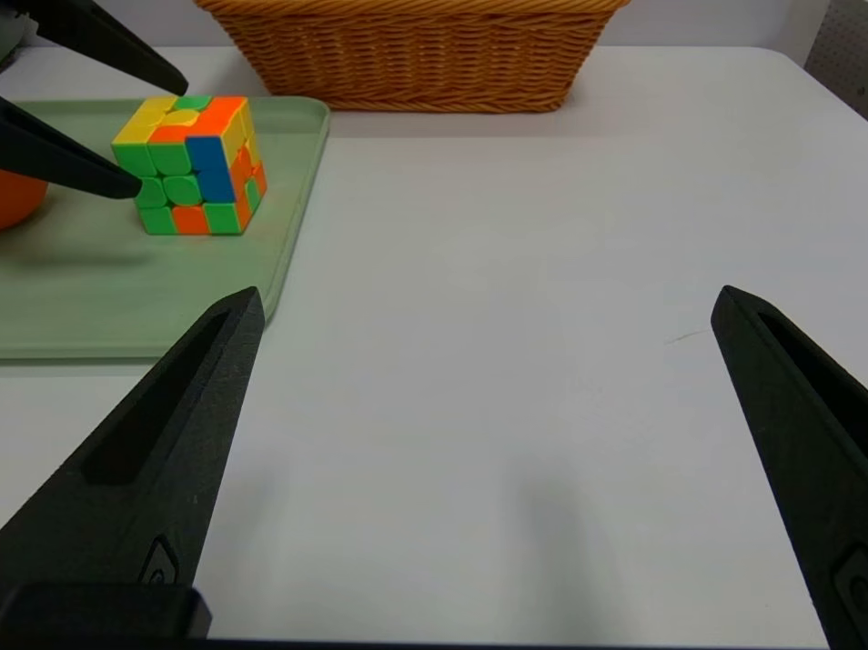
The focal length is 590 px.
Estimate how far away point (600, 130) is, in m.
0.43
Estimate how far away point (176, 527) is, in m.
0.08
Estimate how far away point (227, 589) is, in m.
0.18
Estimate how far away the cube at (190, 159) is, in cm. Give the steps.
Physical size ≈ 7.4 cm
Opposite edges: (190, 96), (190, 234)
Size in the image = 234 − 96 = 138 px
Depth = focal length × physical size / size in the image = 590 × 7.4 / 138 = 31.6 cm
